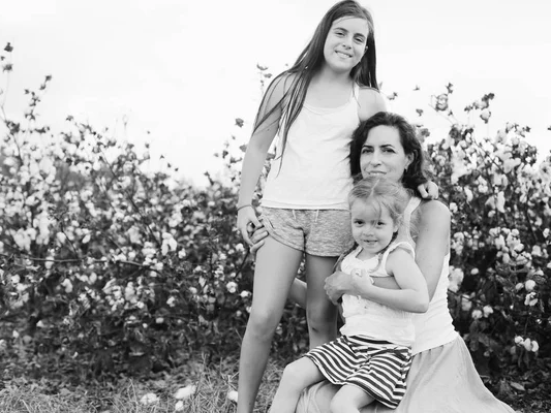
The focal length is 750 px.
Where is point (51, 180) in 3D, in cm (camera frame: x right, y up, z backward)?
(-153, 18, -514)

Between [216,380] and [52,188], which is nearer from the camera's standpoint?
[216,380]

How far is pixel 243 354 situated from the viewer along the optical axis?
3078mm

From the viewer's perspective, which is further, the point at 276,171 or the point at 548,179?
the point at 548,179

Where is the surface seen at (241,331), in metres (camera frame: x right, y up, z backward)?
(-0.20, -0.72, -4.32)

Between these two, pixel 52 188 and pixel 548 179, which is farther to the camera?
pixel 52 188

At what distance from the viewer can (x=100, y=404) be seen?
3.91 meters

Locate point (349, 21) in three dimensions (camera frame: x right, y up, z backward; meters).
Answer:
(0.29, 0.73, -2.94)

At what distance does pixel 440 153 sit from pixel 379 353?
5.97 feet

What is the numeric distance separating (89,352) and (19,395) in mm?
497

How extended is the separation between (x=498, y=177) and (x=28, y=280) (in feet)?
9.32

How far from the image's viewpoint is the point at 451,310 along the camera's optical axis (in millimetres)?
3922

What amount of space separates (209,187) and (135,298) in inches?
36.6

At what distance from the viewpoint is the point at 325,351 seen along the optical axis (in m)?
2.55

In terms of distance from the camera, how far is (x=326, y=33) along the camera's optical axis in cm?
299

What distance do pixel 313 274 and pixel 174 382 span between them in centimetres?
149

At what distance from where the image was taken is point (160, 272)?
165 inches

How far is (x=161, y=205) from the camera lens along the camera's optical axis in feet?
16.2

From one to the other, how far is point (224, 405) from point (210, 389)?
0.15 metres

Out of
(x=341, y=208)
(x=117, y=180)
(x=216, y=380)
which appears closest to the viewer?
(x=341, y=208)

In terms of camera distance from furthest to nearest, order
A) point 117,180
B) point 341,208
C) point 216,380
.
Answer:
point 117,180 > point 216,380 > point 341,208

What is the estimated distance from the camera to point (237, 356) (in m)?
4.23

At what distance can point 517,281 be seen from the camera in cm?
394
